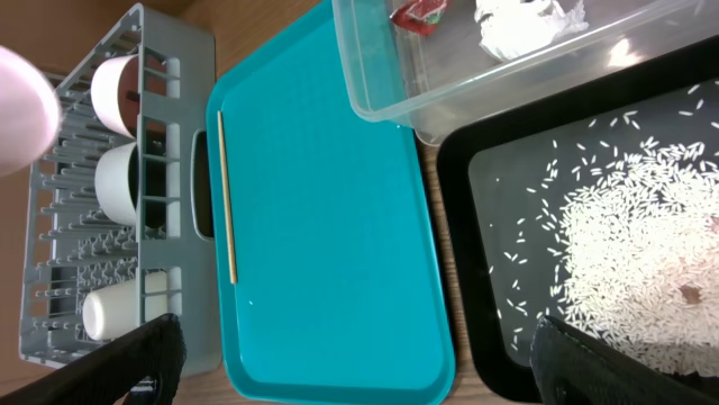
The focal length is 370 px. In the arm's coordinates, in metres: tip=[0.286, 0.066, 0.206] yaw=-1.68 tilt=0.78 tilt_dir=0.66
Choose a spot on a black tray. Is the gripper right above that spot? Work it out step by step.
Black tray: pixel (688, 66)
Where the gripper would land: (521, 273)
Offset right in the picture ≈ 0.096 m
Offset up in the picture ≈ 0.121 m
Picture right, in the arm's axes = (cos(yaw), sin(yaw)) = (cos(-1.68), sin(-1.68)) = (-0.109, -0.994)
Picture up, in the arm's axes = (-sin(yaw), cos(yaw)) = (0.994, -0.109)
Move = offset right × picture right + offset up × picture up = 0.096 × (-0.109, -0.994) + 0.121 × (0.994, -0.109) = (0.110, -0.109) m
New position = tip + move = (0.286, 0.066) + (0.110, -0.109) = (0.396, -0.043) m
Length of the move = √(0.110² + (-0.109)²) = 0.155 m
Lined up (within 0.02 m)? 0.155 ≥ 0.02, so no
